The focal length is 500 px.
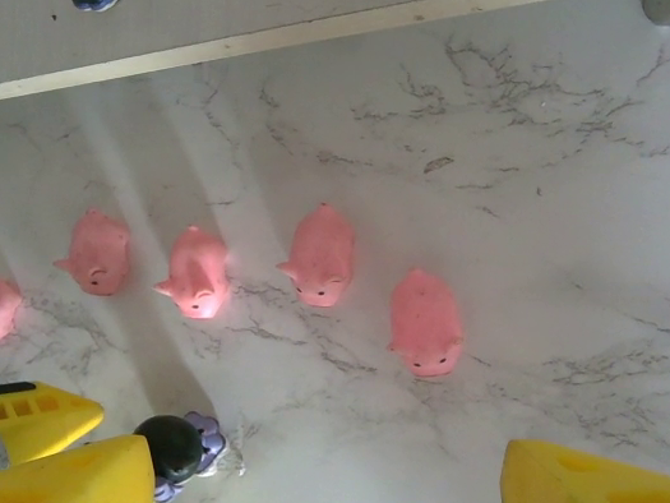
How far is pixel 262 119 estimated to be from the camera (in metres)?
0.281

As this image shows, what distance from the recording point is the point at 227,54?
0.229 m

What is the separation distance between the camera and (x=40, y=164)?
1.074ft

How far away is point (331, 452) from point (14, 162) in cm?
28.1

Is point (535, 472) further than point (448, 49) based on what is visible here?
No

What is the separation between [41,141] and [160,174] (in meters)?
0.100

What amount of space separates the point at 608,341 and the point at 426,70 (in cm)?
15.3

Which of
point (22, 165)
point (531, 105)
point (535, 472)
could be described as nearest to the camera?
point (535, 472)

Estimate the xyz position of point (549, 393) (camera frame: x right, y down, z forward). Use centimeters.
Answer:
(9.6, 6.4, 22.4)

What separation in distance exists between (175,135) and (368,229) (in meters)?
0.132

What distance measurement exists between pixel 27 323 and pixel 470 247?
279 mm

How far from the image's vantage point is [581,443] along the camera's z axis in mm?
218

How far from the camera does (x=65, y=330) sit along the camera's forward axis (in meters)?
0.308

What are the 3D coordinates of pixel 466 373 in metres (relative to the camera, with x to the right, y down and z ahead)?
(0.062, 0.057, 0.235)

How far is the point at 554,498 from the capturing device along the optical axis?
0.072m

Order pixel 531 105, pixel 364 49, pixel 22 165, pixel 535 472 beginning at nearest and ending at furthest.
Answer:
1. pixel 535 472
2. pixel 531 105
3. pixel 364 49
4. pixel 22 165

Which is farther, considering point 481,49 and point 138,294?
point 138,294

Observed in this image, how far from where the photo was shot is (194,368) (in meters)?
0.278

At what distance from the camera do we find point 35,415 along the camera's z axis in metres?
0.236

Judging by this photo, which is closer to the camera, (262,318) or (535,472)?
(535,472)

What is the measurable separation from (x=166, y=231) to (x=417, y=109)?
15.7 centimetres

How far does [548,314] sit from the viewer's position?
22.8 cm

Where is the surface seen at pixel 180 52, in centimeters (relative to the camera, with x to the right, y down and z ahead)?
(-7.0, -8.9, 22.7)
